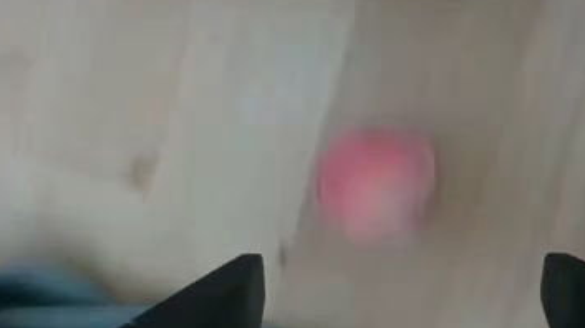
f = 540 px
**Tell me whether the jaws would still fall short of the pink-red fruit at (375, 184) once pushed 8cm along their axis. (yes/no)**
no

